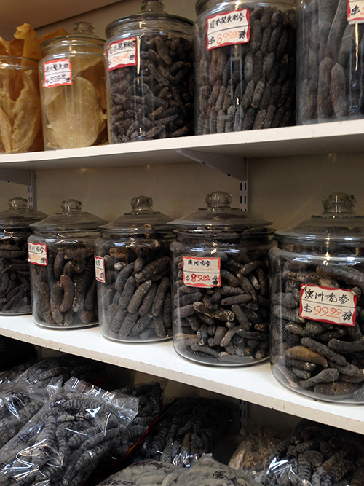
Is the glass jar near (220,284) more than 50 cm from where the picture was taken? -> Yes.
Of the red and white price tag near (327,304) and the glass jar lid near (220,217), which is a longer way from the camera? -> glass jar lid
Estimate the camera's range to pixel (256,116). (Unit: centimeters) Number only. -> 100.8
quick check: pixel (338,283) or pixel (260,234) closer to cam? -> pixel (338,283)
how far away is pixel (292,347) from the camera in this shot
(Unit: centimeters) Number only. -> 98.3
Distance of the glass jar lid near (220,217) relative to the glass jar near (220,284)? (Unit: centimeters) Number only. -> 13.1
